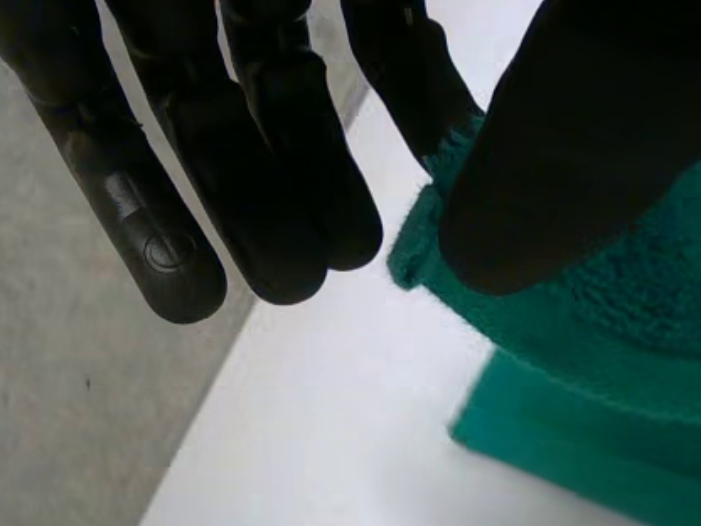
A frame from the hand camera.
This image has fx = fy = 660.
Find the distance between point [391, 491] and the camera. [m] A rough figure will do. 0.31
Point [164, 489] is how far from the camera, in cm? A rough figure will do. 58
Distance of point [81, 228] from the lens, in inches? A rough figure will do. 23
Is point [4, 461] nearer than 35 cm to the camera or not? no
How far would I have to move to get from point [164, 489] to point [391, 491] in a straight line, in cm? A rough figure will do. 35
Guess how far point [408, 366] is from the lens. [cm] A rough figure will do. 36
